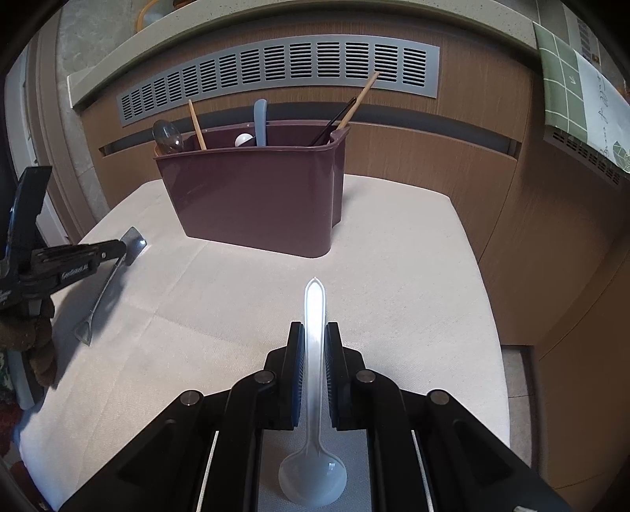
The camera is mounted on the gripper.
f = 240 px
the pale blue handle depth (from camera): 8.3 in.
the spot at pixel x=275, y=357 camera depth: 3.6 in.
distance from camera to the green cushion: No green cushion visible.
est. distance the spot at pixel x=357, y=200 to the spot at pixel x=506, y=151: 10.3 in.
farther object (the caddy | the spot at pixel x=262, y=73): The spot at pixel x=262, y=73.
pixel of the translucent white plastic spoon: x=314, y=355
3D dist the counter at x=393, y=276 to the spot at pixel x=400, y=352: 2.9 in.
